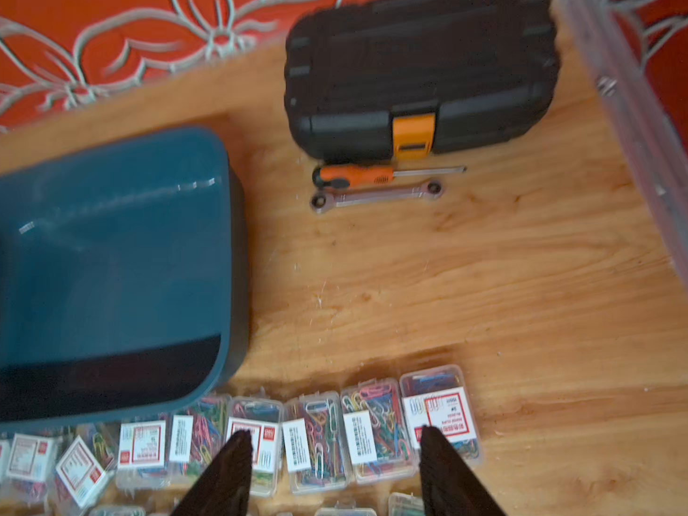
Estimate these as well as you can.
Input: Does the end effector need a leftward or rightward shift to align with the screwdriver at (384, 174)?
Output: right
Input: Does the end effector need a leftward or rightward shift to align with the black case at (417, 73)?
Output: right
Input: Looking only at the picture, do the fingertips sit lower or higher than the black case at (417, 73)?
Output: lower
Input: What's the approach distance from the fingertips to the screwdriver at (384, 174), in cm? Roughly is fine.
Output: 27 cm
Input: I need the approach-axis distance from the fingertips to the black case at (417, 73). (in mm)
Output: 261 mm
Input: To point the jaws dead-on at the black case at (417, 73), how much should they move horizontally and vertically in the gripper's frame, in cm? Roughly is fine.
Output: 7 cm right / 11 cm up
